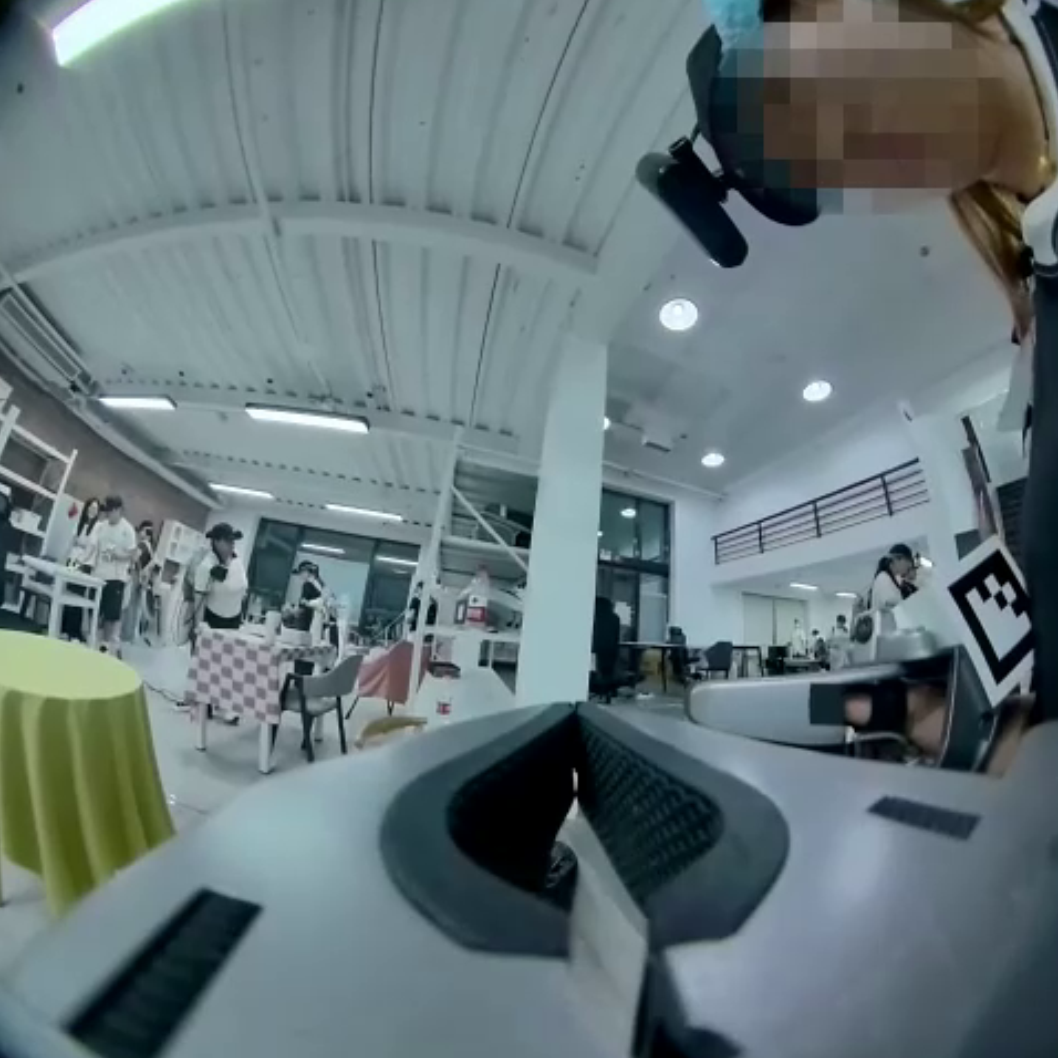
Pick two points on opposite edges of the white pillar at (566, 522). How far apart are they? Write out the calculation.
Actual size ≈ 27.6 cm
Opposite edges: (536, 520), (597, 525)
Size in pixels = √((597 − 536)² + (525 − 520)²) = 61 px
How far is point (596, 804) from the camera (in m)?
0.087
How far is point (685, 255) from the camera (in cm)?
303.4
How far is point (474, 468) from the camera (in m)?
1.748
